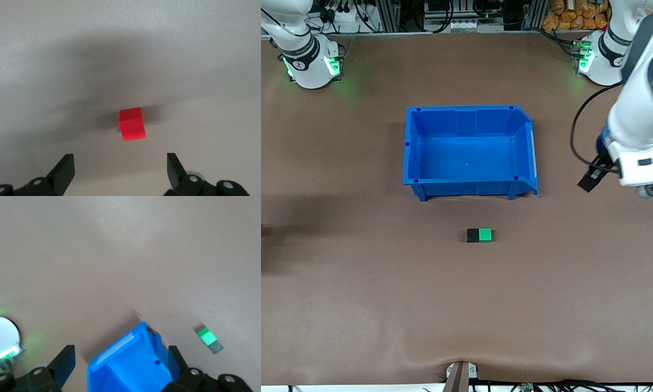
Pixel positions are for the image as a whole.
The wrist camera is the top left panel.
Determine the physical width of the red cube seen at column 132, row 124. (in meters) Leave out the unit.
0.036
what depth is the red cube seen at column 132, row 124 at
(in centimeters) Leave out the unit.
22.6
